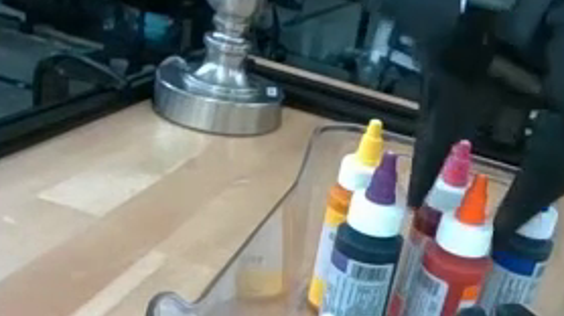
I want to know how far point <370, 306> is from the large food coloring bottles at pixel <449, 288>. (Unit: centimeters) Just the number. 4.3
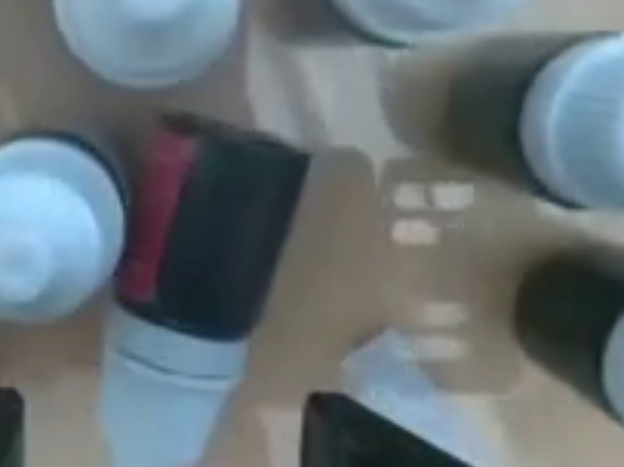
I want to know how far point <106, 133> is from the red label at pixel <161, 207>. (Unit: centimeters) Just the number. 2.4
